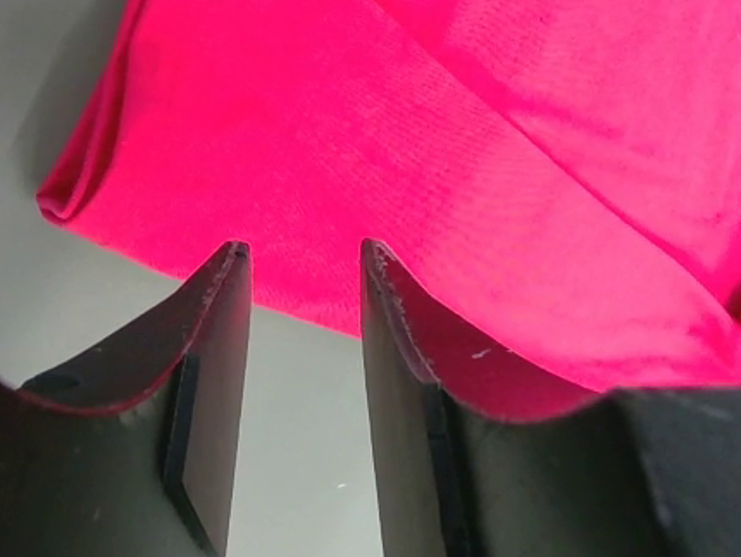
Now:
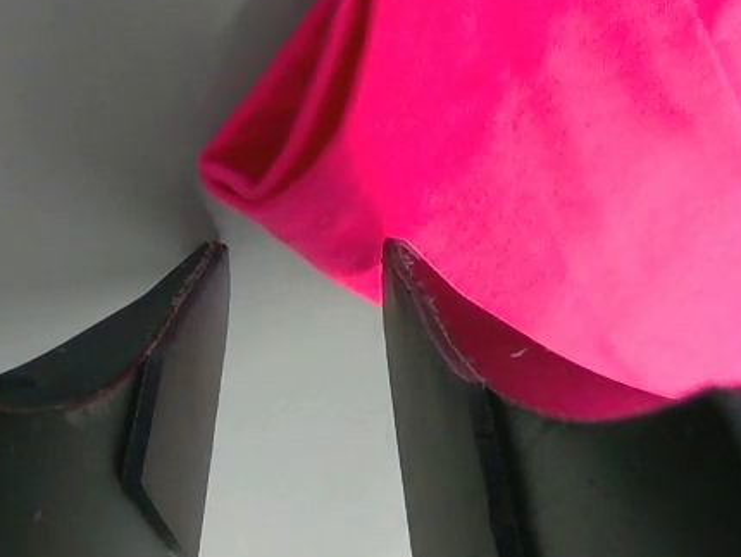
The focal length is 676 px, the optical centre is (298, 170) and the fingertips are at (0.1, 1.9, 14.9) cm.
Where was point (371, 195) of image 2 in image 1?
[170, 205]
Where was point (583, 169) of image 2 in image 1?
[366, 164]
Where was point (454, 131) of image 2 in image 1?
[234, 148]
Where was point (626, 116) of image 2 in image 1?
[389, 118]
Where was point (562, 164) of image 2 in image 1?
[342, 161]
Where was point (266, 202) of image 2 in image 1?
[75, 217]
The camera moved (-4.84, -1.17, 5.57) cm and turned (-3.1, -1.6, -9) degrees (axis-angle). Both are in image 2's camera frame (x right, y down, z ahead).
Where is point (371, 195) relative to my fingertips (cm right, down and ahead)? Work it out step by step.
Match in image 1: (170, 205)
Lens distortion: small
Without the rotation = (170, 205) rotated by (3.1, 1.6, 9) degrees = (188, 150)
Shift in x = 188 - 371 = -183 px
Pixels from centre = 188 - 298 = -110 px
Depth = (focal length * move right - pixels from centre * move ahead) / shift = (676 * (-4.84) - (-110) * 5.57) / (-183) = (-3271.84 - (-612.7)) / (-183) = -2659.14 / (-183) = 14.5 cm
Right of the camera = (x - centre x) * depth / focal length = (371 - 298) * 14.5 / 676 = 1.6 cm
Down from the camera = (y - centre y) * depth / focal length = (195 - 170) * 14.5 / 676 = 0.5 cm
Offset = (right, down, depth) - fingertips = (1.6, 0.5, 14.5) - (0.1, 1.9, 14.9) = (1.5, -1.4, -0.4) cm
Would the fingertips close on that exact spot? maybe
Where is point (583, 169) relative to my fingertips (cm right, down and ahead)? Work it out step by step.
Match in image 1: (366, 164)
Lens distortion: small
Without the rotation = (366, 164) rotated by (3.1, 1.6, 9) degrees = (388, 140)
Shift in x = 388 - 583 = -195 px
Pixels from centre = 388 - 298 = 90 px
Depth = (focal length * move right - pixels from centre * move ahead) / shift = (676 * (-4.84) - 90 * 5.57) / (-195) = (-3271.84 - 501.3) / (-195) = -3773.14 / (-195) = 19.3 cm
Right of the camera = (x - centre x) * depth / focal length = (583 - 298) * 19.3 / 676 = 8.1 cm
Down from the camera = (y - centre y) * depth / focal length = (169 - 170) * 19.3 / 676 = 0.0 cm
Offset = (right, down, depth) - fingertips = (8.1, 0.0, 19.3) - (0.1, 1.9, 14.9) = (8.0, -1.9, 4.4) cm
Would the fingertips close on that exact spot? no
